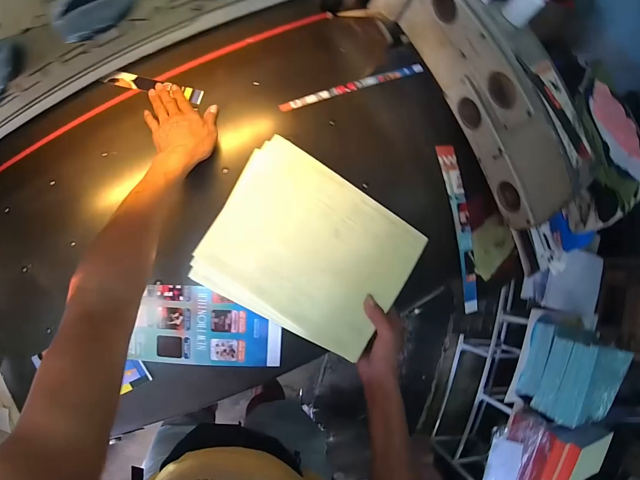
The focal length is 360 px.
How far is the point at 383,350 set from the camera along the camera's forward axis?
1.619 ft

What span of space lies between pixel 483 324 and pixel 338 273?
1377mm

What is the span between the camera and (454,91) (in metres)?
0.499

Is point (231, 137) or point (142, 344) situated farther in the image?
point (231, 137)

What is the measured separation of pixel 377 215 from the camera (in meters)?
0.529

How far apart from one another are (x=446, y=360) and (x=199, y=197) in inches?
56.87

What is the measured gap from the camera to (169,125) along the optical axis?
1.589 feet

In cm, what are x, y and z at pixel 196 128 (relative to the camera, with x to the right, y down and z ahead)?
(-17.7, -16.5, 48.4)

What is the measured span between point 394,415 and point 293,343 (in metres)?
0.202

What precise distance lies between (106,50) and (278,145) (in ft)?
1.144

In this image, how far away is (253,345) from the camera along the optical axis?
0.549 m

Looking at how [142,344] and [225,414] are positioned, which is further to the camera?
[225,414]

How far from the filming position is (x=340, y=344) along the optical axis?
0.506 meters

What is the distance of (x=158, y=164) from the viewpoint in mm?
430

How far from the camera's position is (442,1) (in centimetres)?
39.8

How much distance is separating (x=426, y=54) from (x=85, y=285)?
22.73 inches

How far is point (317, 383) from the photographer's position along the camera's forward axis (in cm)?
143.4

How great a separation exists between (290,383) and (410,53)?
4.199 feet

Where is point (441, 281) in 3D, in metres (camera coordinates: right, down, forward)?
(0.533, 0.180, 1.487)

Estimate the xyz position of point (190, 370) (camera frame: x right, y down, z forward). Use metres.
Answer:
(-0.198, 0.215, 0.525)

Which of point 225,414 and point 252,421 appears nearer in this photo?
point 252,421

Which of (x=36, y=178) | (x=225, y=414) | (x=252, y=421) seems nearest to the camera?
(x=36, y=178)

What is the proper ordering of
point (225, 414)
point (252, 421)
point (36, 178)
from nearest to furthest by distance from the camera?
point (36, 178)
point (252, 421)
point (225, 414)
